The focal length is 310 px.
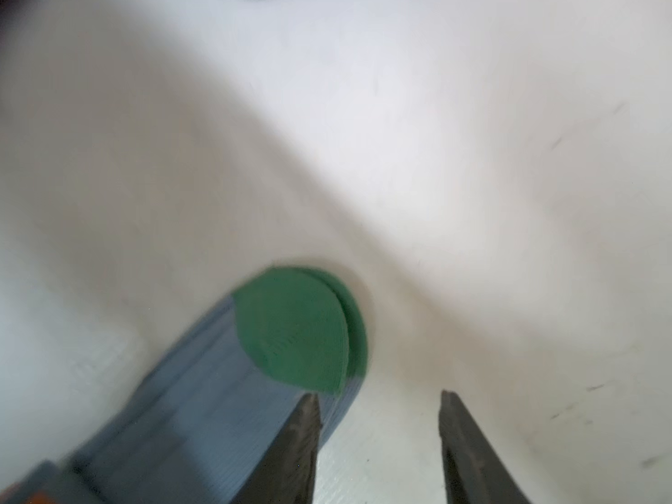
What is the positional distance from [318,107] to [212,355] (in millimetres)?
139

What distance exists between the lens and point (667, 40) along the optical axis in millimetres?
172

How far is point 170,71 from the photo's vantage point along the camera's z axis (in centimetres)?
19.0

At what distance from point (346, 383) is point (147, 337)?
0.105 meters

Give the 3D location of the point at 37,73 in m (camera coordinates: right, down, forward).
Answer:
(-0.166, -0.095, 0.195)

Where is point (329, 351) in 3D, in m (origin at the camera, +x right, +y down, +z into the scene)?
(-0.002, 0.047, 0.160)

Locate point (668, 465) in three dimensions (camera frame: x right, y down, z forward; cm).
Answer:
(18.3, 11.1, 14.7)

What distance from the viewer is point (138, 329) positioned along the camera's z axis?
0.574ft

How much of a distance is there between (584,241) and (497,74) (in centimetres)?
11.0

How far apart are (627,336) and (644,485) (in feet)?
0.241

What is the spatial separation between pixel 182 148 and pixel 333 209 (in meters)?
0.091

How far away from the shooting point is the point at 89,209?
0.184 metres

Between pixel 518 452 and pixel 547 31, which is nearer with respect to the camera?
pixel 518 452

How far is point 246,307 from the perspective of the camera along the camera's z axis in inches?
6.58

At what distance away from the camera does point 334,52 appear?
0.184 metres

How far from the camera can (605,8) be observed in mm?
178

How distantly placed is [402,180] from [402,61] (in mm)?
72

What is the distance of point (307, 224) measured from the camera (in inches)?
6.87

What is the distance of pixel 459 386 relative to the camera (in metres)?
0.160
